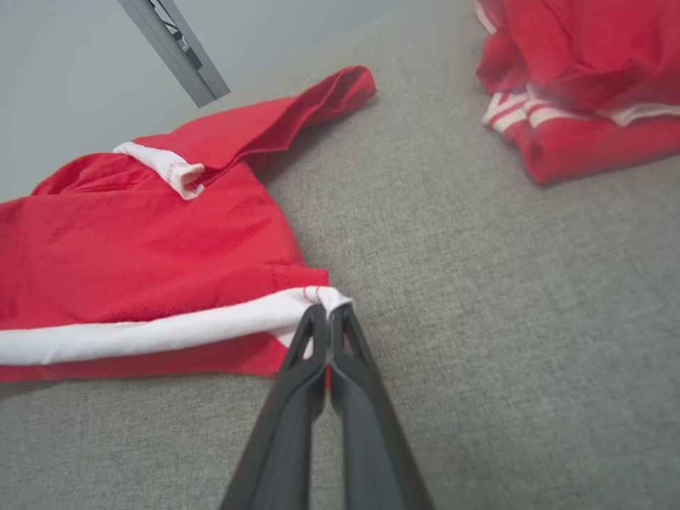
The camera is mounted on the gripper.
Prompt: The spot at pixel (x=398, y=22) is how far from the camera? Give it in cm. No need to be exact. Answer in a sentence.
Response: Along the camera's viewing axis, the spot at pixel (x=398, y=22) is 31 centimetres out.

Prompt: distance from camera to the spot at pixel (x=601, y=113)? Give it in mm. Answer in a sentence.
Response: From the lens, the spot at pixel (x=601, y=113) is about 140 millimetres away.

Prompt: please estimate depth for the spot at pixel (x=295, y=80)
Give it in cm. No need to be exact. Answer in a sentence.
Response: The spot at pixel (x=295, y=80) has a depth from the camera of 31 centimetres.

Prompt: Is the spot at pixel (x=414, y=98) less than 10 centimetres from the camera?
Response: Nope

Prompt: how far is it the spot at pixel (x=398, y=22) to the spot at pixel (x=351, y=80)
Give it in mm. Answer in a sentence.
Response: The straight-line distance between the spot at pixel (x=398, y=22) and the spot at pixel (x=351, y=80) is 134 millimetres.

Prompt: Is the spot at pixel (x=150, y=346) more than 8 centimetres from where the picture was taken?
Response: Yep

